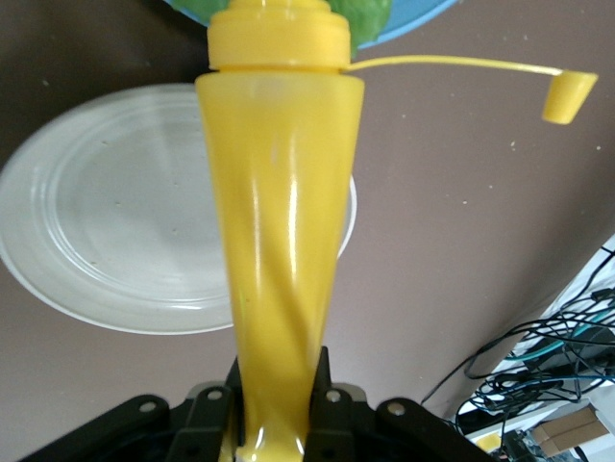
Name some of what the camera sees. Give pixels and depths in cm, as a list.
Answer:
- bottle [279, 231]: 9.1 cm

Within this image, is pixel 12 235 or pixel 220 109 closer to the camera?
pixel 220 109

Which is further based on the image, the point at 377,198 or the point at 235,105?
the point at 377,198

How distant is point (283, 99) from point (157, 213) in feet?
0.56

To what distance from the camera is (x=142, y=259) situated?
0.812ft

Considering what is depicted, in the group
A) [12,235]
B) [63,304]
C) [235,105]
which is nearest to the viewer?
[235,105]

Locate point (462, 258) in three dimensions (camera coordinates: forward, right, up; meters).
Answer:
(0.382, 0.157, -0.027)

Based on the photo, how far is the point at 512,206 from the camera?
0.34 meters

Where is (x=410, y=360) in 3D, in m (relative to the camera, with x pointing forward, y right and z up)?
(0.558, 0.152, -0.193)

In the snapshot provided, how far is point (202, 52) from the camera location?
0.559 ft

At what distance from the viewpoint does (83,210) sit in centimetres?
20.7

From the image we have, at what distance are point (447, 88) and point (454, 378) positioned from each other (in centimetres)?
62.6

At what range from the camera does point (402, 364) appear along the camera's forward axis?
56.1cm

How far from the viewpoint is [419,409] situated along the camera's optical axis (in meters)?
0.11

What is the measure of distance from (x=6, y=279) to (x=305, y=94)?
10.09 inches

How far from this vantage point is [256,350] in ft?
0.35

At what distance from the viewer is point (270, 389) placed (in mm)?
113

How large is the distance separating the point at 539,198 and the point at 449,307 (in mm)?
176
